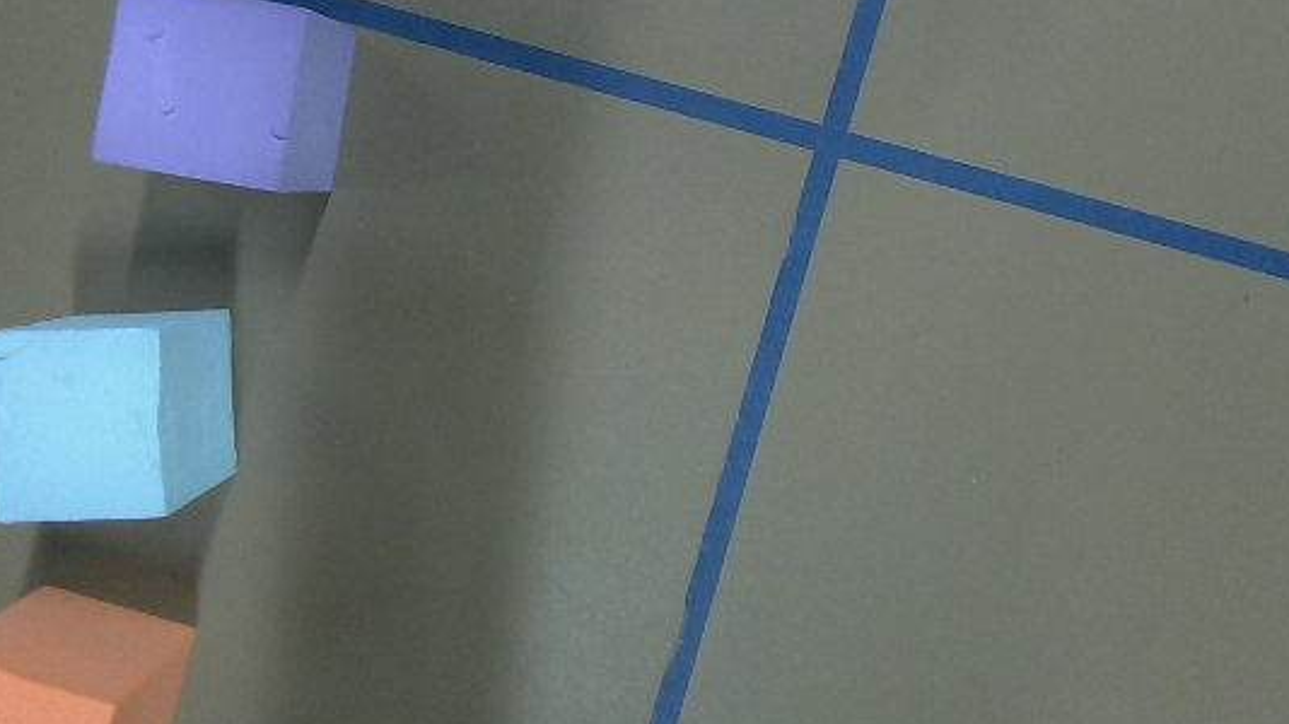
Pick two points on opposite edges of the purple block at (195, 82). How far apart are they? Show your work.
True size ≈ 8.0 cm
Opposite edges: (106, 68), (344, 108)
Size in pixels = √((344 − 106)² + (108 − 68)²) = 241 px
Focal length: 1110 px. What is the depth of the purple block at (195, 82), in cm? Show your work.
Depth = focal length × true size ÷ size in pixels = 1110 × 8.0 ÷ 241 = 36.8 cm
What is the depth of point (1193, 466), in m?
0.416
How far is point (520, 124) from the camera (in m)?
0.415
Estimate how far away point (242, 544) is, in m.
0.419
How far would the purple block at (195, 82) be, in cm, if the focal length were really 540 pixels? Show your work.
Depth = focal length × true size ÷ size in pixels = 540 × 8.0 ÷ 241 = 17.9 cm
